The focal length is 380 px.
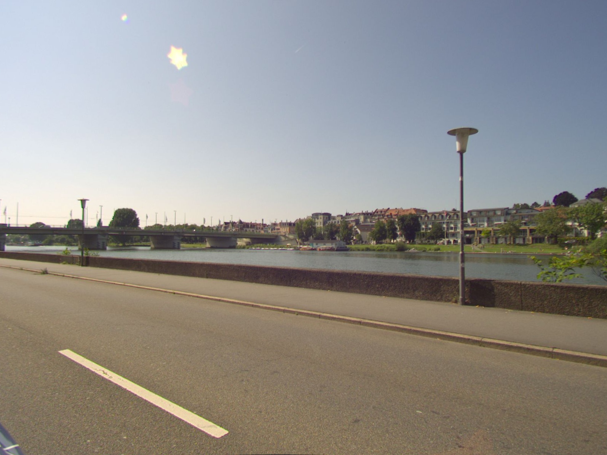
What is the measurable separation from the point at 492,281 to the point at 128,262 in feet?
53.5

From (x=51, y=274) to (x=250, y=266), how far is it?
1122 cm

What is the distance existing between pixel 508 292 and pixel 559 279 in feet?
4.52

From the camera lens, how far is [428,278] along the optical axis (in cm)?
941

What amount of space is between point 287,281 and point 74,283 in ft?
28.0

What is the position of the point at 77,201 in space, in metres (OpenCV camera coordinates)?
(-13.53, -1.51, 21.83)

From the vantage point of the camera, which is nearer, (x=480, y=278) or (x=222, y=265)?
(x=480, y=278)

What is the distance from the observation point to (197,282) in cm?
1401

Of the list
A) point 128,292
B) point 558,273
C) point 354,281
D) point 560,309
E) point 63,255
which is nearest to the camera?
point 560,309

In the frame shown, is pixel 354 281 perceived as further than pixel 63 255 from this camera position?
No

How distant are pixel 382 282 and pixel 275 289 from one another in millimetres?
3431

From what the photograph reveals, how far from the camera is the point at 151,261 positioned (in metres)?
17.3

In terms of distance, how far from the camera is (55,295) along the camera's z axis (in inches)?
411

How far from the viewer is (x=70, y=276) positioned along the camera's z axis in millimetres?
16450

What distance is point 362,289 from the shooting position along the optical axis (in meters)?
10.5

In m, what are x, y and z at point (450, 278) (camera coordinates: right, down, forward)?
(3.46, 1.18, 9.21)

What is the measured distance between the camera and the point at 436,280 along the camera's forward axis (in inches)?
365

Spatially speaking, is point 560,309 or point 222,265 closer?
point 560,309

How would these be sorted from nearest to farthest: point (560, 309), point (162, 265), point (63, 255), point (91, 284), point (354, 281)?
point (560, 309) < point (354, 281) < point (91, 284) < point (162, 265) < point (63, 255)

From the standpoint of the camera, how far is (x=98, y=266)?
20707mm

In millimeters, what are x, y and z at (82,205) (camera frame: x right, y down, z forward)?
(-13280, -1278, 21991)

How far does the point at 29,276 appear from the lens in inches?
670

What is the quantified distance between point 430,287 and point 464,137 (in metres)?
3.48
